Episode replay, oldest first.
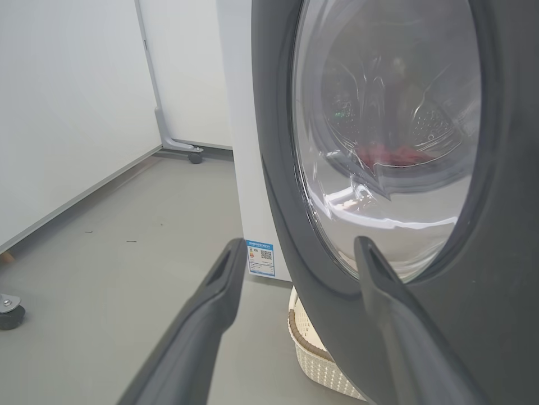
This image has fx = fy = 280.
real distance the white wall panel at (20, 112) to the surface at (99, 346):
67 centimetres
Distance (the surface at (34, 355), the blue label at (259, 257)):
41 centimetres
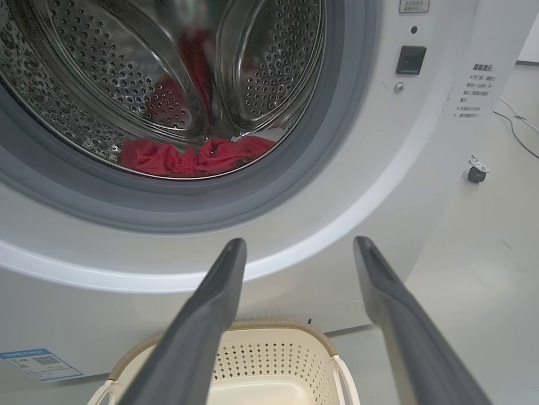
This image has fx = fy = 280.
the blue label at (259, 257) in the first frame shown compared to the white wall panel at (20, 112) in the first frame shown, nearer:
The blue label
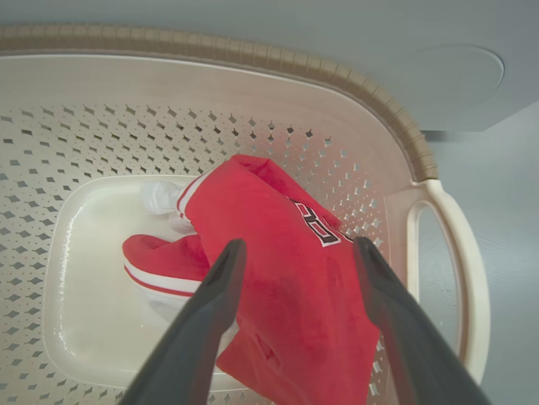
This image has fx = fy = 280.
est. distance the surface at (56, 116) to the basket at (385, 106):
19 centimetres
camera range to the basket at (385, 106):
12 centimetres
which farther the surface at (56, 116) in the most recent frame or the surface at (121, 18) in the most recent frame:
The surface at (56, 116) in the most recent frame
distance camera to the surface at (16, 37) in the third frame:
13 centimetres
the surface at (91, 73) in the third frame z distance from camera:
15 centimetres
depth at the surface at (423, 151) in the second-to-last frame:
23 centimetres
